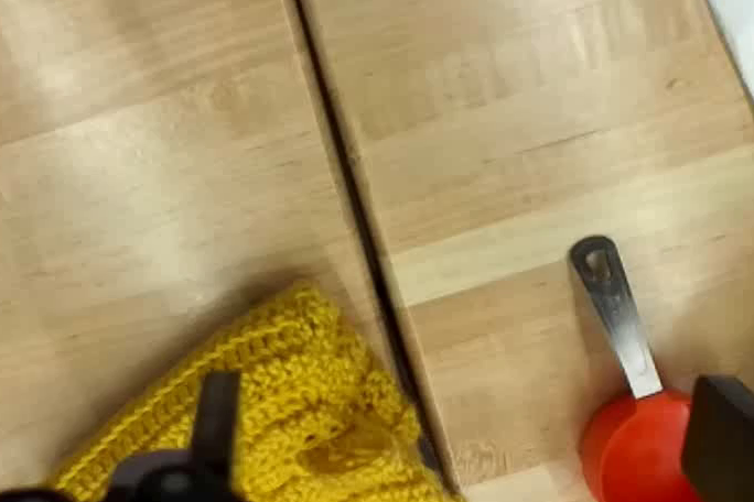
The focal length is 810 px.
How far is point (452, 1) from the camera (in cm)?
33.2
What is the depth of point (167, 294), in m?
0.37
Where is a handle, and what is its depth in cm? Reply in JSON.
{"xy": [596, 262], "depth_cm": 37.0}
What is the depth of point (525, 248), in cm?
36.9
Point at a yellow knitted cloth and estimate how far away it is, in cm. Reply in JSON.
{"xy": [326, 469], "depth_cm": 33.4}
